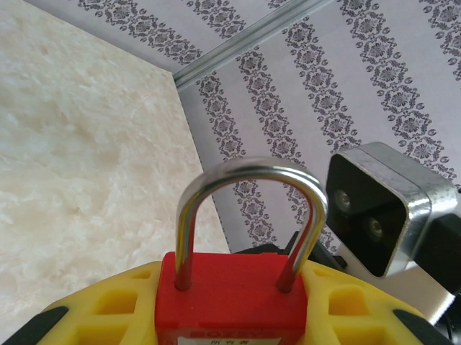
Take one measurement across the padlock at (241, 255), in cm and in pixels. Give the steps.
Real size ≈ 3.2 cm
Edge pixels: (175, 243), (302, 266)
Size in the image = √((302 - 175)² + (266 - 243)²) = 129 px
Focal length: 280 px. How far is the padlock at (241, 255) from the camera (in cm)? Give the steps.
Distance from the camera = focal length × real size / size in the image = 280 × 3.2 / 129 = 6.9 cm
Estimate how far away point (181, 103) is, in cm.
83.6
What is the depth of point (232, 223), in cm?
77.2
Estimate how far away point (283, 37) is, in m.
0.703
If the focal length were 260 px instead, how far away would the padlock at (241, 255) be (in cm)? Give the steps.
Distance from the camera = focal length × real size / size in the image = 260 × 3.2 / 129 = 6.4 cm
